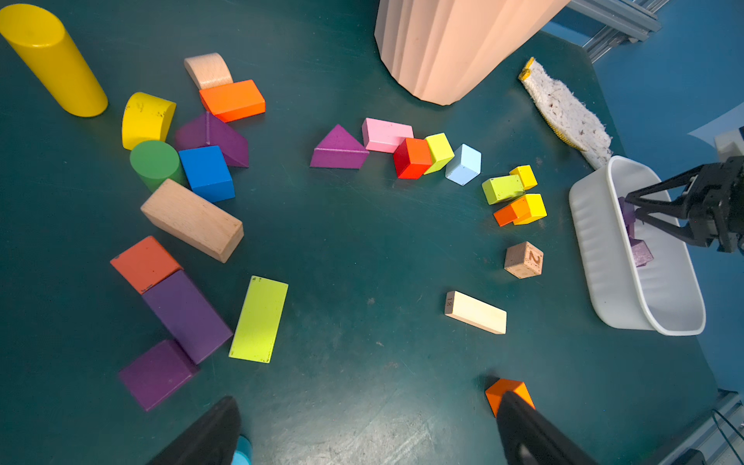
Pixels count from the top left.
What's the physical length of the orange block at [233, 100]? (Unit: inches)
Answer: 2.0 in.
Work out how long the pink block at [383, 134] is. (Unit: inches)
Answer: 2.0 in.
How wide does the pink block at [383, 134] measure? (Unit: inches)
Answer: 1.2 in.
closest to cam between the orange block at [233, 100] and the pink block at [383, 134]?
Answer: The orange block.
